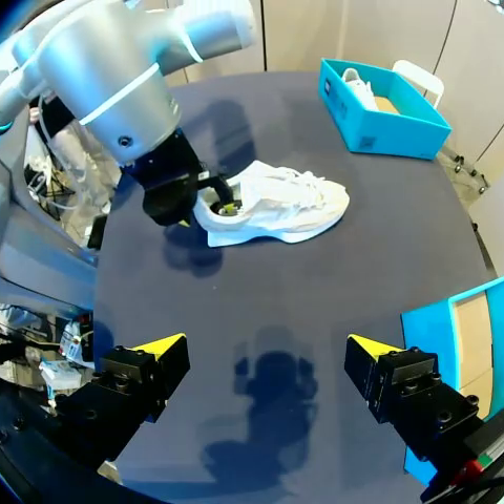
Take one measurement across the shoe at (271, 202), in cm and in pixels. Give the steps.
Actual size ≈ 12.4 cm
Endpoints: (269, 166), (273, 236)
Size in pixels = √((273 − 269)² + (236 − 166)²) = 70 px
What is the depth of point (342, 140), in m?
0.517
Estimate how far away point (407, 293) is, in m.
0.371
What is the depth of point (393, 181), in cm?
46.6
